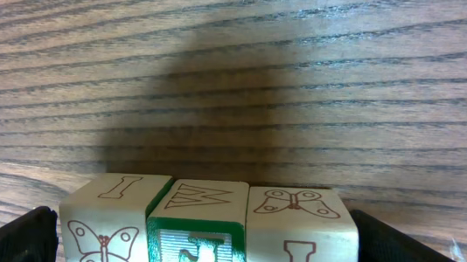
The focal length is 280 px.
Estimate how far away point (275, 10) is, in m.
0.098
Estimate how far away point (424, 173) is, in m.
0.097
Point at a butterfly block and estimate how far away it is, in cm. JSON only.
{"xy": [301, 228], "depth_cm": 7.5}
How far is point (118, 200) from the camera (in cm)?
8.7
